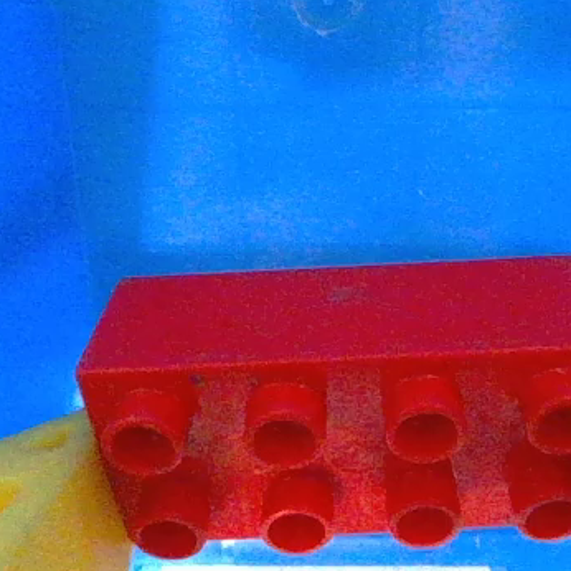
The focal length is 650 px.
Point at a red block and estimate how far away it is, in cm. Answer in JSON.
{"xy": [423, 401], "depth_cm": 7.2}
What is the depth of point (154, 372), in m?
0.07
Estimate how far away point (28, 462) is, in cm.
7.3
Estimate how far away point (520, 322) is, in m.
0.08
